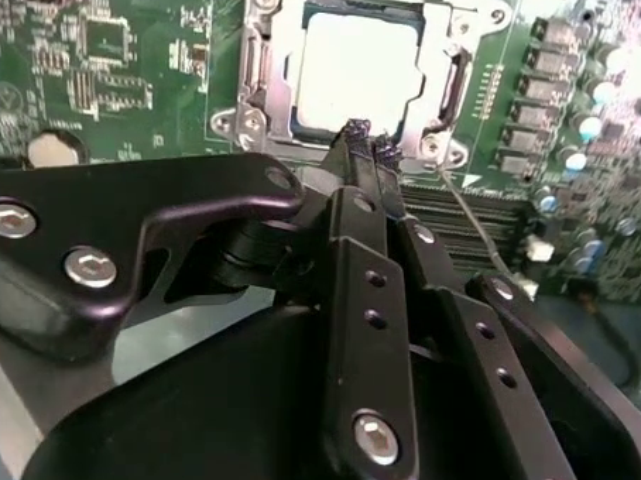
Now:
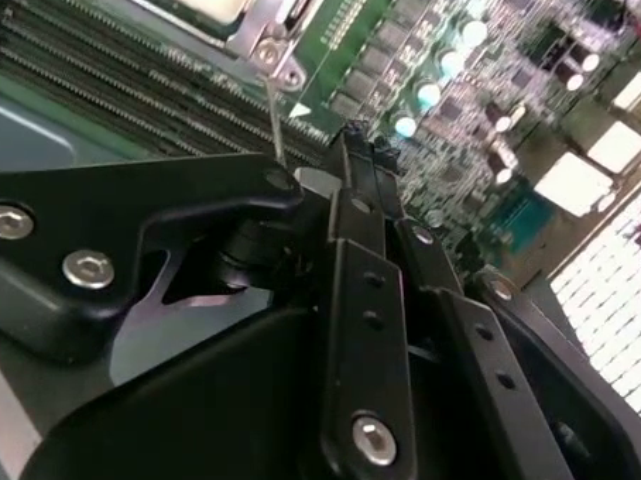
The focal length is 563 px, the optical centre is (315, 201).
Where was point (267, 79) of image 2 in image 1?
[436, 166]
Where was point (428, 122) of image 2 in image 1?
[593, 147]
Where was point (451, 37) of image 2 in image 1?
[593, 68]
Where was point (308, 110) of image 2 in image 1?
[478, 177]
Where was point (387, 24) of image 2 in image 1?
[532, 83]
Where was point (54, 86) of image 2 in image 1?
hidden
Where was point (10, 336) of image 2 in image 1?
on the gripper
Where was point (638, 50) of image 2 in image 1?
out of view
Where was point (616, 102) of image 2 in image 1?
out of view
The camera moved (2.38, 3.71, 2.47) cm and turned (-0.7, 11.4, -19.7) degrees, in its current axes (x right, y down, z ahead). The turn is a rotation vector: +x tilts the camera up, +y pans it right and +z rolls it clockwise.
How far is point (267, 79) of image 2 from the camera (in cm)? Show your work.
Match in image 1: (436, 166)
Lens distortion: small
Corrected for the turn = (436, 166) rotated by (0.7, -11.4, 19.7) degrees = (330, 183)
Disparity in y = 183 - 79 = 104 px
Pixels from centre = 183 - 201 = -18 px
Depth = (focal length × move down - pixels from centre × move ahead) / disparity = (563 × 3.71 - (-18) × 2.47) / 104 = (2088.73 - (-44.46)) / 104 = 2133.19 / 104 = 20.5 cm
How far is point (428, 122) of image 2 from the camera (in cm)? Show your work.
Match in image 1: (593, 147)
Lens distortion: small
Corrected for the turn = (593, 147) rotated by (0.7, -11.4, 19.7) degrees = (469, 216)
Disparity in y = 216 - 122 = 94 px
Pixels from centre = 216 - 201 = 15 px
Depth = (focal length × move down - pixels from centre × move ahead) / disparity = (563 × 3.71 - 15 × 2.47) / 94 = (2088.73 - 37.05) / 94 = 2051.68 / 94 = 21.8 cm
